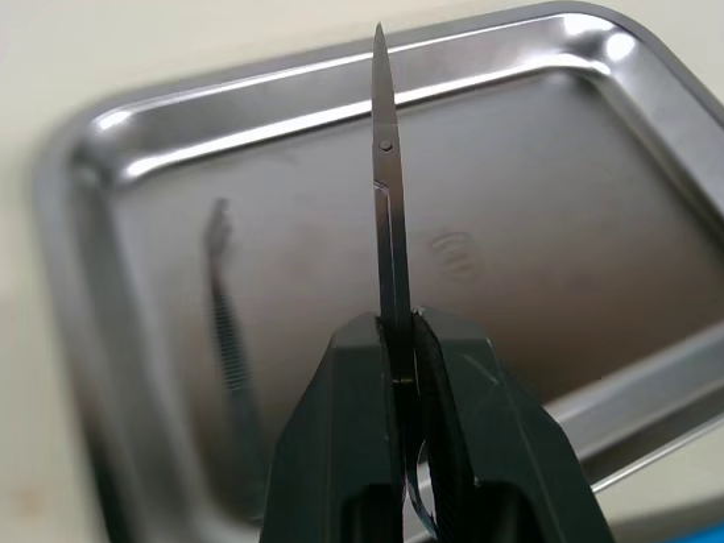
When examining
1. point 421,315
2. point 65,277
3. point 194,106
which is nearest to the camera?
point 421,315

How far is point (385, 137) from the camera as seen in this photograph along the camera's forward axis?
4.20 inches

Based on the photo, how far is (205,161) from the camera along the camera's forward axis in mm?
220

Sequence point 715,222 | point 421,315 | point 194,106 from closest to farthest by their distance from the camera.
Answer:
point 421,315
point 194,106
point 715,222

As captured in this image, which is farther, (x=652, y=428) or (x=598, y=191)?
(x=598, y=191)

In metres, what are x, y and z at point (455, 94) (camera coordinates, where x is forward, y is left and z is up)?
(0.268, -0.048, 0.092)

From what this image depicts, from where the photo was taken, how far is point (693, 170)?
26.7cm

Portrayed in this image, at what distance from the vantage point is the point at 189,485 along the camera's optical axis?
0.157m

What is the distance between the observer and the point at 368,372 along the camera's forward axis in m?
0.072

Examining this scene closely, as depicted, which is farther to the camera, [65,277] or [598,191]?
[598,191]

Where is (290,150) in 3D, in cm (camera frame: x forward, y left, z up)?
(22.9, 3.2, 5.4)

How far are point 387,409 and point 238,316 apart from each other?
13.4cm

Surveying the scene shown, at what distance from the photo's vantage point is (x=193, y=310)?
0.188 metres

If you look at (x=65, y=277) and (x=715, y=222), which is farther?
(x=715, y=222)

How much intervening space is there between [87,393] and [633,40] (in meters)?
0.310

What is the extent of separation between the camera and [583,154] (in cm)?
26.4

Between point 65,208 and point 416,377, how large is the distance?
0.172 m

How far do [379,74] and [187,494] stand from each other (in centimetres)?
13.3

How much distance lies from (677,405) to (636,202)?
104 millimetres

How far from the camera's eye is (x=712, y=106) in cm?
26.8

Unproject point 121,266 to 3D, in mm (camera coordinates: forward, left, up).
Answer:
(190, 90, 2)

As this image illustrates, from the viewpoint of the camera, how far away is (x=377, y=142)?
10.6cm

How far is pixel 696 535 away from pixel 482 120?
0.196 metres
